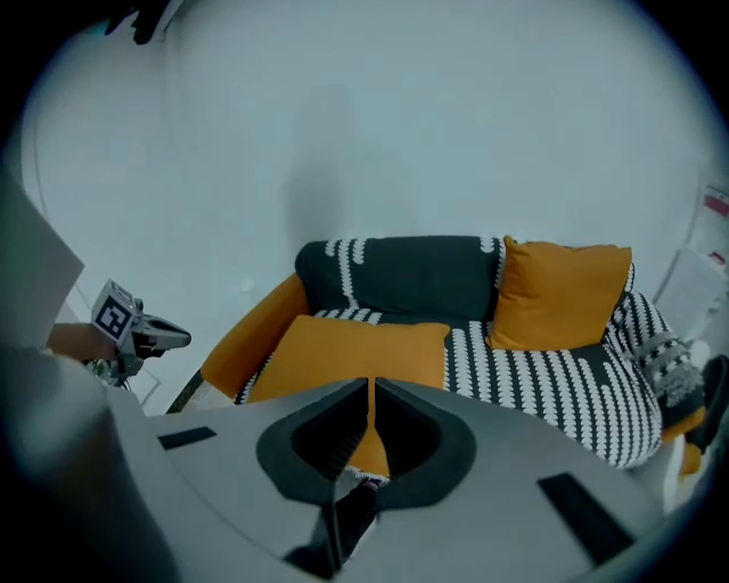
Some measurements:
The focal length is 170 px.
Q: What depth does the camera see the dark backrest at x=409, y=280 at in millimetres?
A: 612
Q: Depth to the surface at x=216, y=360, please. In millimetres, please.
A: 420
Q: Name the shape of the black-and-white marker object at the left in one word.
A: Cube
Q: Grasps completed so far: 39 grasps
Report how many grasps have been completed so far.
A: 39 grasps have been completed so far.
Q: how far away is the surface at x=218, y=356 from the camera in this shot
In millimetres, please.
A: 428
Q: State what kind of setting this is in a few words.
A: An indoor room with a sofa
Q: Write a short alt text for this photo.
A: A sofa with a dark patterned cover and mustard cushions stands against a plain pale wall, seen past a gripper.
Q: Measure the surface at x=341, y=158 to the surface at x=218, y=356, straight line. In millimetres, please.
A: 778
